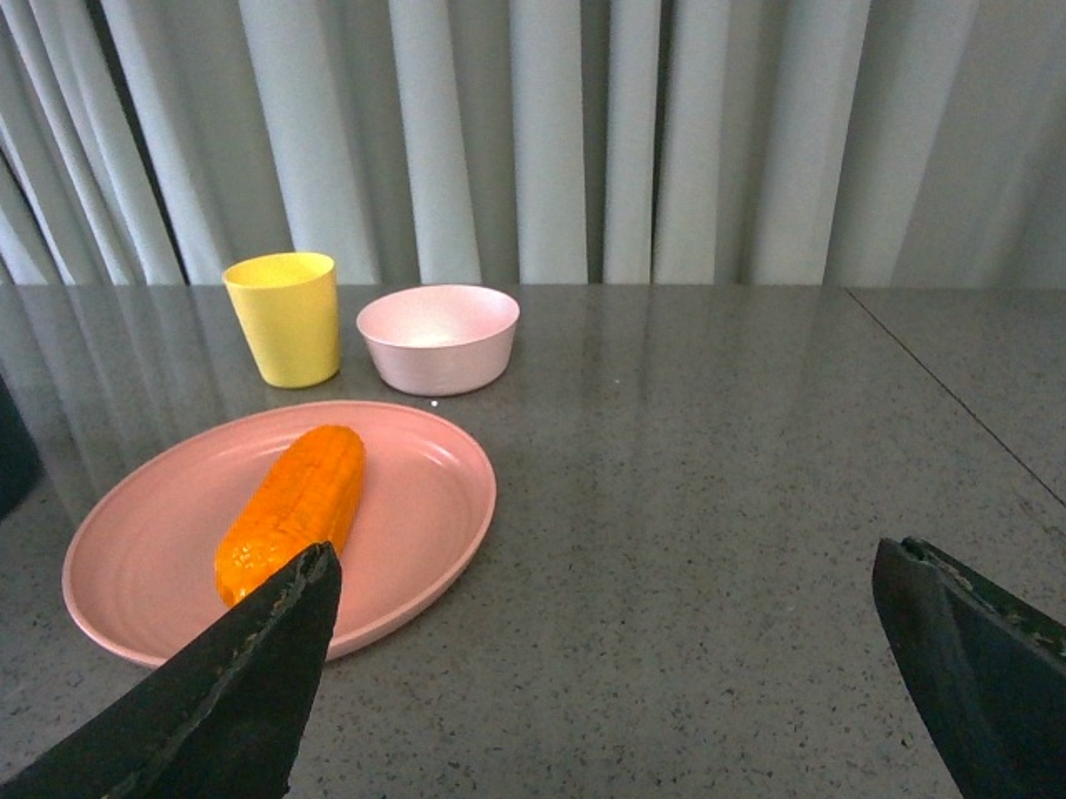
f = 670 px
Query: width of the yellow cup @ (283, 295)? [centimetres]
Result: Probably around 6.6 cm.
